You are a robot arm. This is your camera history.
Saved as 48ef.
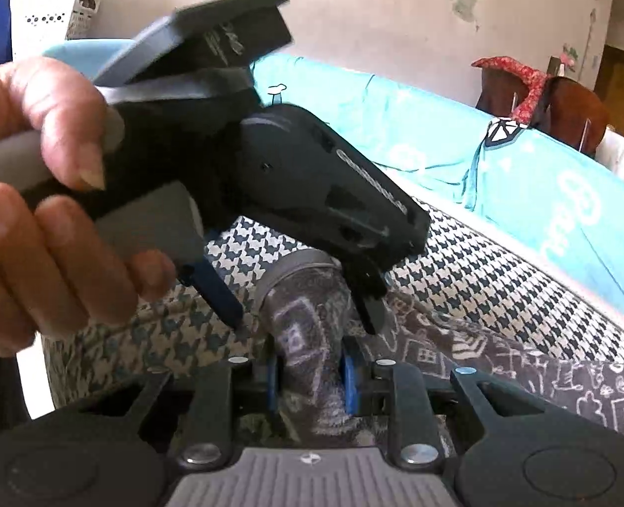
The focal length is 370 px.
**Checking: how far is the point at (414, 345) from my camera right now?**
23.3 cm from the camera.

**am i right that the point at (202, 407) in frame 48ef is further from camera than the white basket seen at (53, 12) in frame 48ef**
No

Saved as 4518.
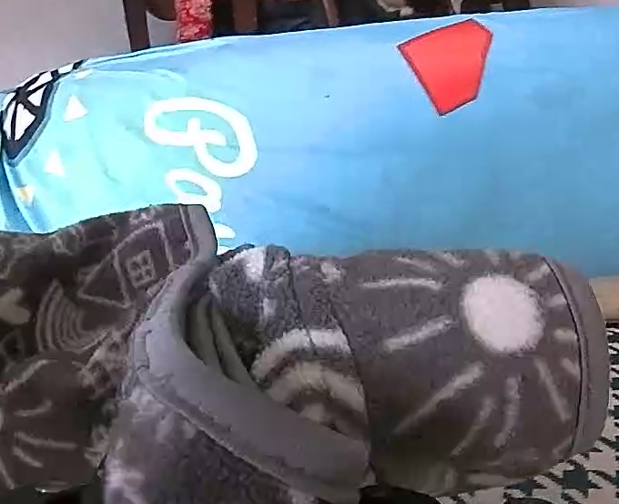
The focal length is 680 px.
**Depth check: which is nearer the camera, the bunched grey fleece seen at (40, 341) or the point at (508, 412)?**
The point at (508, 412) is in front.

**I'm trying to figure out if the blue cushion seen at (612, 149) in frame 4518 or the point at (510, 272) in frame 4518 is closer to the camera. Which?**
The point at (510, 272) in frame 4518 is the nearer one.

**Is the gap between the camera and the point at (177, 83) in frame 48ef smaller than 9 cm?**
No

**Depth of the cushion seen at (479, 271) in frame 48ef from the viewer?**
I'd estimate 38.7 cm.

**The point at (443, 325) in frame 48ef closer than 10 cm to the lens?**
No

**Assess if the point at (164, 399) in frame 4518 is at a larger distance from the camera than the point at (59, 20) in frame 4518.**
No

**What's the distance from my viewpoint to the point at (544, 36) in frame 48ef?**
Around 179.1 cm.

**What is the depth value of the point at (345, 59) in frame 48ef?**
Estimated at 143.9 cm.

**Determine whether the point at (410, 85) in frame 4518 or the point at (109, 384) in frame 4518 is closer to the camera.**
The point at (109, 384) in frame 4518 is closer.

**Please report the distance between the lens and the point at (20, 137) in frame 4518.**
I'd estimate 49.7 cm.

